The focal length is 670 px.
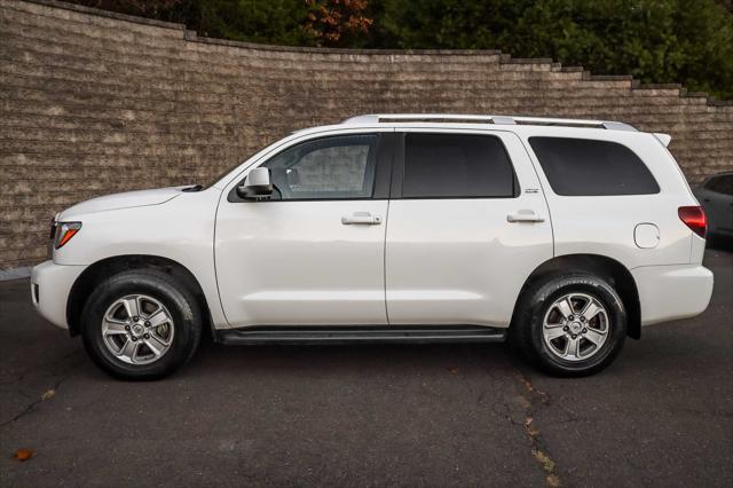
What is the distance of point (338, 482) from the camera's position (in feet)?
11.1

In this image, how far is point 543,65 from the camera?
1417 centimetres

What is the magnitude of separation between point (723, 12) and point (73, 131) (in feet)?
57.4

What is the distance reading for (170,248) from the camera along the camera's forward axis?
477 cm

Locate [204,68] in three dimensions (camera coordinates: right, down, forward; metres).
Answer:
(-2.80, -3.03, 11.62)

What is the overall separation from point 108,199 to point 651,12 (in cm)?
1464

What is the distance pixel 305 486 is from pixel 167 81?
9.09m

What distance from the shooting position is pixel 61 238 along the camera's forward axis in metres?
4.84

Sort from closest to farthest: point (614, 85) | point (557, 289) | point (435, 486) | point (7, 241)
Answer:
point (435, 486), point (557, 289), point (7, 241), point (614, 85)

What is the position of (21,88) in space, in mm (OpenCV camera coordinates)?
(-4662, -2095, 9086)

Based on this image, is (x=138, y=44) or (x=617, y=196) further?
(x=138, y=44)

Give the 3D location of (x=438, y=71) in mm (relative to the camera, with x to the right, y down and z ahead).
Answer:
(1457, -3509, 13703)

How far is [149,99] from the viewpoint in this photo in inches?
423

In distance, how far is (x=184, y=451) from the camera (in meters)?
3.73

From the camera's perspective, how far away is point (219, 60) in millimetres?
11867

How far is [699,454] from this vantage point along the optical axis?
3.70 metres

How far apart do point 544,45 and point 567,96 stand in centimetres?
178

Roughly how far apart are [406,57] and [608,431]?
10717mm

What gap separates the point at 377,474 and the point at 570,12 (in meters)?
14.6

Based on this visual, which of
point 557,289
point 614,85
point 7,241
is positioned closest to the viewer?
point 557,289

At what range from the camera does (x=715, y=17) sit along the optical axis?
1683cm

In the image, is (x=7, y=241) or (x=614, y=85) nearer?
(x=7, y=241)

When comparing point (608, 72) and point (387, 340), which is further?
point (608, 72)
